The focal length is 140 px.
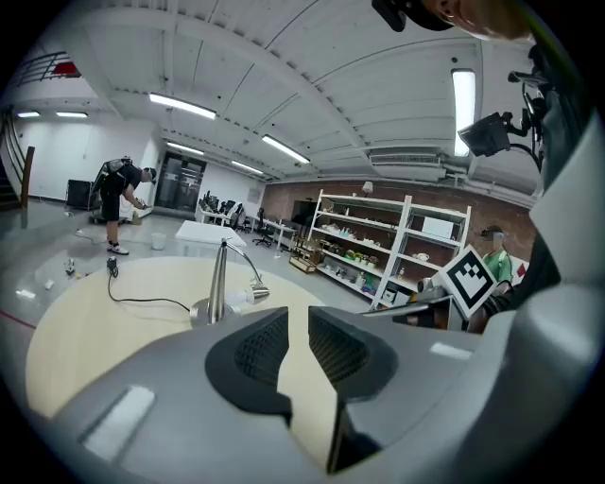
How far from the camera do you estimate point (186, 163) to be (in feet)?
13.421

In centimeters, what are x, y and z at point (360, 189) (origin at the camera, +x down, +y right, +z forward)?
(-125.4, 161.9, 337.3)

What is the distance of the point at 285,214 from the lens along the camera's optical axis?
5570 mm

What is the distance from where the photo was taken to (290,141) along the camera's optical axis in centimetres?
305.6

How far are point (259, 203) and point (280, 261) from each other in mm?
3533

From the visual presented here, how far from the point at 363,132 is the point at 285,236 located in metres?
3.949

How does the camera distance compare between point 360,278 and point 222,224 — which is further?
point 222,224

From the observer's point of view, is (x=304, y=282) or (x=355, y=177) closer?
(x=304, y=282)

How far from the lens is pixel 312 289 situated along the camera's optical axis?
2.425 metres

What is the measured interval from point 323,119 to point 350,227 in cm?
241.7

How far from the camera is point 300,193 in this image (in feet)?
16.654

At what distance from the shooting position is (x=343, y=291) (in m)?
2.618

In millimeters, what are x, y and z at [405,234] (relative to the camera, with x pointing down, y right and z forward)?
(-62, 2057, 2344)

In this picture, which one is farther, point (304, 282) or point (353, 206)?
point (353, 206)

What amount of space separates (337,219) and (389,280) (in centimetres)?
209.2

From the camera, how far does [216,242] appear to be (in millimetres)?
1140

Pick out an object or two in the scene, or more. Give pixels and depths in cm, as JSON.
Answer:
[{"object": "lamp", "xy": [220, 284], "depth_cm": 33.5}]

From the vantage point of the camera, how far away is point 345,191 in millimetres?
3704
